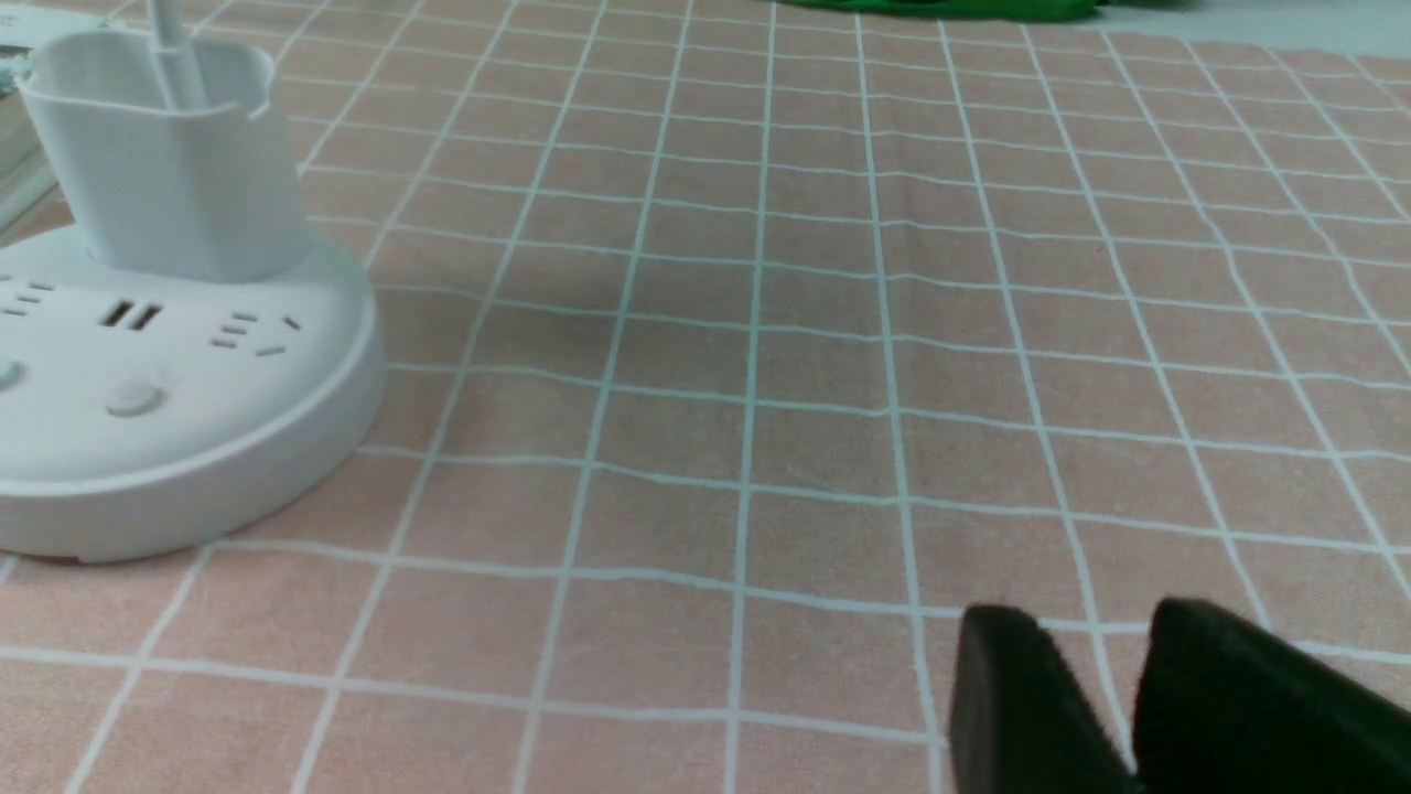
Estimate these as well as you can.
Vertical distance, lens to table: 8.6 inches
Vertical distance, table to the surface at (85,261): 1.2 inches
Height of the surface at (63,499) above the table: 0.9 inches
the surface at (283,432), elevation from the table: 0.9 inches
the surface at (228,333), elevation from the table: 1.2 inches
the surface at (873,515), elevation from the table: 0.0 inches
